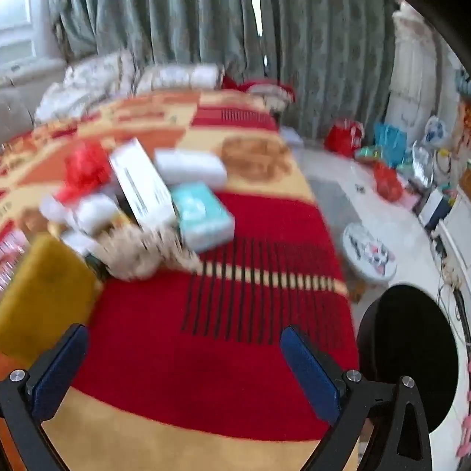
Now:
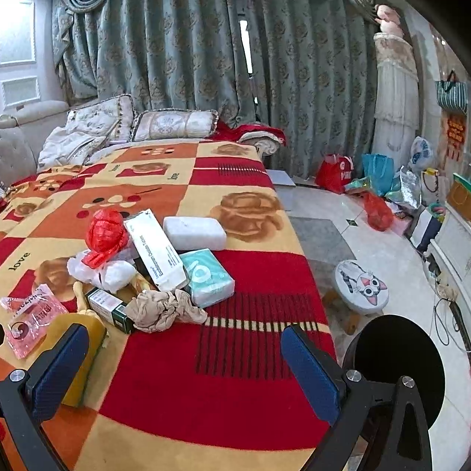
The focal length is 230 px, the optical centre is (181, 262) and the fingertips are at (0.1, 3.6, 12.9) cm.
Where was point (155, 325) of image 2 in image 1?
[133, 270]
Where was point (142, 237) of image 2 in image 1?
[126, 170]
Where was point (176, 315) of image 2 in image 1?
[160, 259]
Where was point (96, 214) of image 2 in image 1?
[77, 150]
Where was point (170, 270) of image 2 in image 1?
[157, 207]
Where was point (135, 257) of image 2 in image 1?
[118, 193]
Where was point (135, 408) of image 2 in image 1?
[109, 378]
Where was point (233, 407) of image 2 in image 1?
[229, 381]
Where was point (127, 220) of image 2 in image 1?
[112, 155]
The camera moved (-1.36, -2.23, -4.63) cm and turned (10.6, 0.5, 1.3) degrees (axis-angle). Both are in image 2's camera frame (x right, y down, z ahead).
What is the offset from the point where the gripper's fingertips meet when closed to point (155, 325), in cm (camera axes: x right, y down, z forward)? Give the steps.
In image 1: (133, 270)
Lens distortion: small
With the camera's turn undone = (133, 270) rotated by (-10.6, -0.5, -1.3) degrees = (130, 315)
Disparity in x = 130 - 155 = -25 px
Pixels from centre = 130 - 181 = -51 px
Depth = (focal length * move right - pixels from centre * move ahead) / disparity = (230 * (-1.36) - (-51) * (-4.63)) / (-25) = (-312.8 - 236.13) / (-25) = -548.93 / (-25) = 22.0 cm
Right of the camera ~ -2.5 cm
Down from the camera ~ 6.3 cm
From the fingertips = (right, down, depth) - fingertips = (-2.5, 6.3, 22.0) - (0.1, 3.6, 12.9) = (-2.6, 2.7, 9.1) cm
Between the fingers? no
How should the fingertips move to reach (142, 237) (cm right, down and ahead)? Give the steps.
In image 1: (126, 170)
Lens distortion: too large to triangulate
Depth by eye ~ 30.2 cm
Right of the camera = (x - centre x) * depth / focal length = (142 - 181) * 30.2 / 230 = -5.1 cm
Down from the camera = (y - centre y) * depth / focal length = (237 - 262) * 30.2 / 230 = -3.3 cm
From the fingertips = (right, down, depth) - fingertips = (-5.1, -3.3, 30.2) - (0.1, 3.6, 12.9) = (-5.2, -6.9, 17.3) cm
Between the fingers? no
